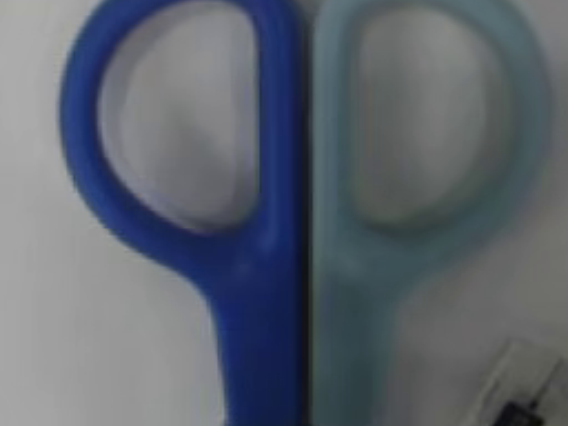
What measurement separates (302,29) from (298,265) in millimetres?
26

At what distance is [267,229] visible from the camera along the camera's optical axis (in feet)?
0.41

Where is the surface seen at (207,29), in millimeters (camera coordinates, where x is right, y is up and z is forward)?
(-9, 21, 125)

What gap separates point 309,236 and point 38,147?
0.03 meters

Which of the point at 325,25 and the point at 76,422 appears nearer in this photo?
the point at 325,25

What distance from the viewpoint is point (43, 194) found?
0.13m

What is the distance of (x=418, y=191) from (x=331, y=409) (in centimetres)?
2.8

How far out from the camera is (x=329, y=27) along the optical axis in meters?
0.12

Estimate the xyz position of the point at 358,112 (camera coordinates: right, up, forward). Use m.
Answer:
(0.008, 0.011, 0.125)

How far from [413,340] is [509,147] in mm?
26

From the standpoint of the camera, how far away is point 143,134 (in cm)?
12.9

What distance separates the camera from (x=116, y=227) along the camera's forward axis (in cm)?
12.7

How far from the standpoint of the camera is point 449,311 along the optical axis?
132 millimetres

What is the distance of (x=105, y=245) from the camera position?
0.13 meters

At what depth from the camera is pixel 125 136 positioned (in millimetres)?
129

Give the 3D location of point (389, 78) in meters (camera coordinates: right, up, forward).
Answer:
(0.012, 0.015, 0.124)

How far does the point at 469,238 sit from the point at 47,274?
0.05 metres

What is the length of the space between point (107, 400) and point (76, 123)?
3.8cm

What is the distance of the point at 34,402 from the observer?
0.463 feet
